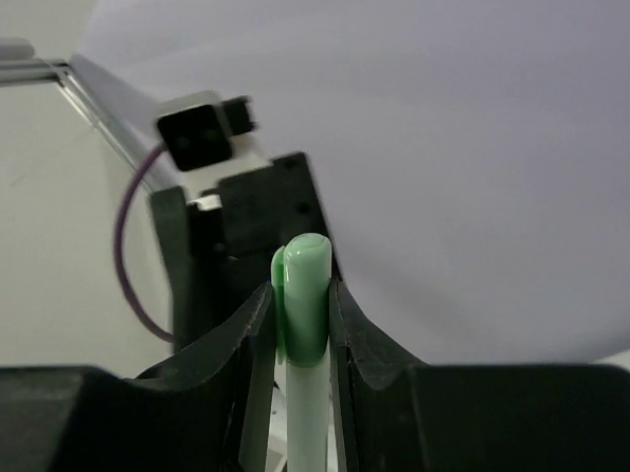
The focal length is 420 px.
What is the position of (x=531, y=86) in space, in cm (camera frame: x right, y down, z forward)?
(25.4, -17.6, 48.5)

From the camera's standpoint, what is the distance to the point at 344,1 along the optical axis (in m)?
0.522

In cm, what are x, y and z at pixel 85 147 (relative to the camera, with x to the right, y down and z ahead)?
(-38.1, -14.6, 69.1)

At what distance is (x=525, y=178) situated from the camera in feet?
1.728

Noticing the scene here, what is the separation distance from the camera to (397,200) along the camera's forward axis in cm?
61.1

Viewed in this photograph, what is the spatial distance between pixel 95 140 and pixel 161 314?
15.61 inches

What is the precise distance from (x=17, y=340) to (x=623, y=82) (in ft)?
4.167

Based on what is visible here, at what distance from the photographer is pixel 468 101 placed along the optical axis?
51.9cm

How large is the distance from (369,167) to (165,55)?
1.192ft

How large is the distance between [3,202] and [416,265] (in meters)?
0.751

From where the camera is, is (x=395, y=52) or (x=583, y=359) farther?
(x=583, y=359)

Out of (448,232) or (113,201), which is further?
(113,201)

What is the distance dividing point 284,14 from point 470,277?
45.1 centimetres

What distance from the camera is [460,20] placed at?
487mm

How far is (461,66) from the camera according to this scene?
1.660 feet

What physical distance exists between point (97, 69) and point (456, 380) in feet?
2.721

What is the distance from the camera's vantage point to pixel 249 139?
11.08 inches

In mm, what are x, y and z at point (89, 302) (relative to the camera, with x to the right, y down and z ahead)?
(-497, 146, 920)

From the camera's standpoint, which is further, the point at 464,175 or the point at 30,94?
the point at 30,94

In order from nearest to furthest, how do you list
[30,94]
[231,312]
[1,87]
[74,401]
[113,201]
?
1. [74,401]
2. [231,312]
3. [1,87]
4. [30,94]
5. [113,201]

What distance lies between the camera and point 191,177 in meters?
0.284

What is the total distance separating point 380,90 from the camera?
1.818 feet

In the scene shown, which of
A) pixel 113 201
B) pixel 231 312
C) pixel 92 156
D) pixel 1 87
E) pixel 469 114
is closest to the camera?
pixel 231 312
